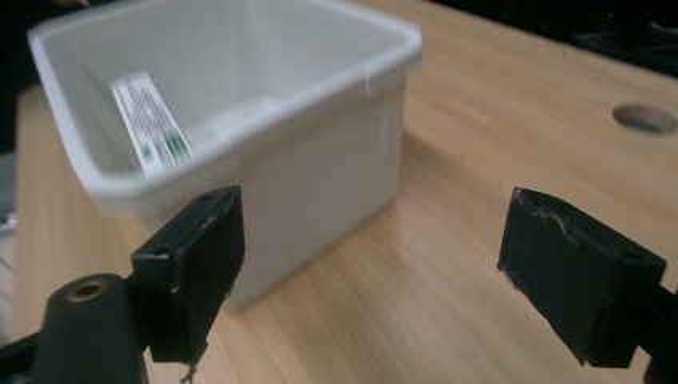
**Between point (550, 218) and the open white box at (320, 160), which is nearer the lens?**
Point (550, 218).

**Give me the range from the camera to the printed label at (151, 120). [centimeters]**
21.1 cm.

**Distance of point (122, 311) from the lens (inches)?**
2.2 in.

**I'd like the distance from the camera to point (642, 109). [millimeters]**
326 mm.

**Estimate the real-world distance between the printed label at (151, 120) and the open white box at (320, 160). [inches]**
4.3 in.

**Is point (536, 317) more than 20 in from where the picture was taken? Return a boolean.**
False

